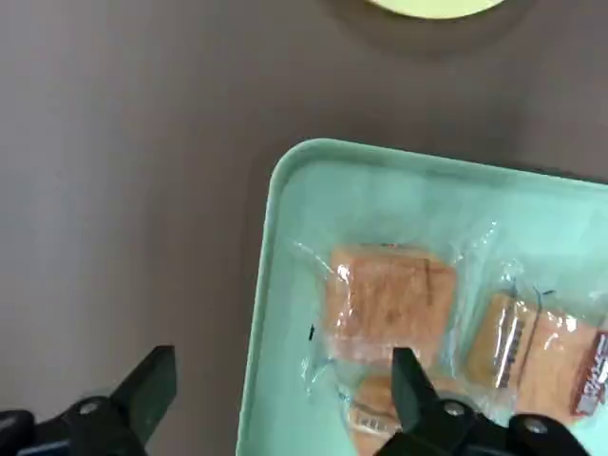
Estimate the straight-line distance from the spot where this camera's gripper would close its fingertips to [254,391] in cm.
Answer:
13.5

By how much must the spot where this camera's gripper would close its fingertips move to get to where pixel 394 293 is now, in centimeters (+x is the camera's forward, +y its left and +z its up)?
(6.5, -6.2, 1.5)

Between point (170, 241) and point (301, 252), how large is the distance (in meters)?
0.088

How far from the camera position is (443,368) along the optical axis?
0.953 feet

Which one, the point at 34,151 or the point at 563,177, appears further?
the point at 563,177

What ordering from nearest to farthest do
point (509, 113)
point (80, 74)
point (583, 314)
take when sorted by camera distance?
1. point (80, 74)
2. point (509, 113)
3. point (583, 314)

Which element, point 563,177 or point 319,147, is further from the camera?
point 563,177

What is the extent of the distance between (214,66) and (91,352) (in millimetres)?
208

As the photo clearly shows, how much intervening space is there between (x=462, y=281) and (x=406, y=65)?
161 millimetres

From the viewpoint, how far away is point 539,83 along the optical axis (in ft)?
0.844

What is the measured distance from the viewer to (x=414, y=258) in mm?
218

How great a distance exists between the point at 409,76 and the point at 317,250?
132 millimetres

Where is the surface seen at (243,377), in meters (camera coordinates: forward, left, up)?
(0.268, 0.045, -0.105)

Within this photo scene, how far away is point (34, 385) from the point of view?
0.249 meters

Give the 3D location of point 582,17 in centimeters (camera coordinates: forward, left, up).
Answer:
(25.3, -19.1, 14.9)

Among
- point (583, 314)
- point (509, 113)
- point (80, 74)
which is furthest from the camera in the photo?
point (583, 314)

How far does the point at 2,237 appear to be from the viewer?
9.05 inches

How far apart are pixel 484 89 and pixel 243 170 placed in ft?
0.575

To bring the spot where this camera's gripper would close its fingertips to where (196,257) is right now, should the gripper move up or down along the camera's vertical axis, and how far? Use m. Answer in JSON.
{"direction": "up", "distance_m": 0.034}

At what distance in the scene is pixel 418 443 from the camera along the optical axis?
0.076 metres

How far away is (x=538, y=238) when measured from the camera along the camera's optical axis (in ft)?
0.916

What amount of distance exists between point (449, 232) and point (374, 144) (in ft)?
0.279

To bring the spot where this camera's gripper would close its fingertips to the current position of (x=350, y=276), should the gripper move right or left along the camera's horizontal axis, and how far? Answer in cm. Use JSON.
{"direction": "right", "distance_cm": 3.4}

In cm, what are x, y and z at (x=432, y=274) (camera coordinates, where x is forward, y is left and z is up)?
(21.8, -7.5, -2.4)

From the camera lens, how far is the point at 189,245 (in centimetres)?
24.6

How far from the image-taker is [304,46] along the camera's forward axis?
23.3 centimetres

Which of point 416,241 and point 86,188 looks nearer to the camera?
point 86,188
